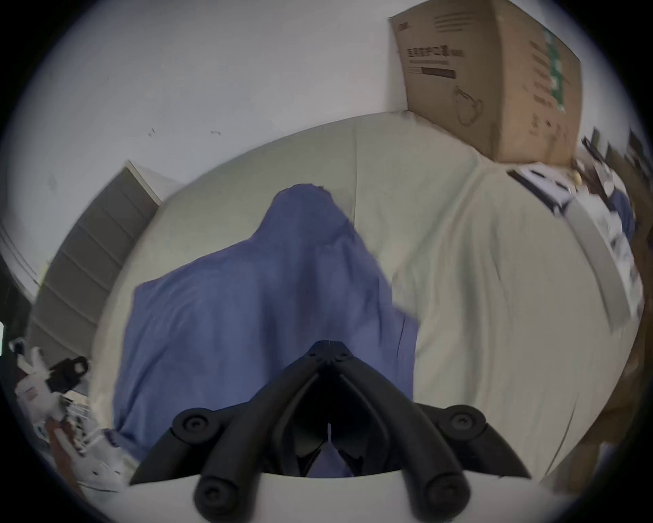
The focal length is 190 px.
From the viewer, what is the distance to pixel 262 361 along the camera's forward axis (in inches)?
8.17

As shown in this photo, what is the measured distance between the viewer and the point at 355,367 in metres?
0.077

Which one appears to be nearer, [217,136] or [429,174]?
[429,174]

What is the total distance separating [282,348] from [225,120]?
97.8 cm

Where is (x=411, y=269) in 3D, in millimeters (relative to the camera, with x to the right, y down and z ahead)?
(109, 10, 233)

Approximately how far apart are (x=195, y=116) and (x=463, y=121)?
1.087 m

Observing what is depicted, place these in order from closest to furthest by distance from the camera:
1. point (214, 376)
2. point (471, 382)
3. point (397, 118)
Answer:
point (471, 382), point (214, 376), point (397, 118)

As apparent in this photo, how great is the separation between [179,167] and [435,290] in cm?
122.6

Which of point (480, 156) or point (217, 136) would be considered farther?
point (217, 136)

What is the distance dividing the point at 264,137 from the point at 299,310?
2.883 feet

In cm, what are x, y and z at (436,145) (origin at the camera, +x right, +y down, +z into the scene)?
(30.1, -31.8, 41.3)

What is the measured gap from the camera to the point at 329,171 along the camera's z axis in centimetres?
43.6

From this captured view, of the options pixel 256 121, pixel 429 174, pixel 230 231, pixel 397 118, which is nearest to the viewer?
pixel 429 174

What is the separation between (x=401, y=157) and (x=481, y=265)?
12.87 inches

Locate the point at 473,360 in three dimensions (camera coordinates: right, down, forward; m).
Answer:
(0.158, 0.106, 0.151)

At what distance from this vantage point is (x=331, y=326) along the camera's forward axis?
210 millimetres

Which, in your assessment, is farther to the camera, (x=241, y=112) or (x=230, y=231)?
(x=241, y=112)

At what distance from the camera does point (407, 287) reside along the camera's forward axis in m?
0.221

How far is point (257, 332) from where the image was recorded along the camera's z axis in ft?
0.760

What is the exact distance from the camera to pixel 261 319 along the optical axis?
0.787 ft

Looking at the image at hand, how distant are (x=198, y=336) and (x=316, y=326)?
0.665 feet

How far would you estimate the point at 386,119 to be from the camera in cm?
62.1

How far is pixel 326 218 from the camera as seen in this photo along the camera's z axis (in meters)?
0.304
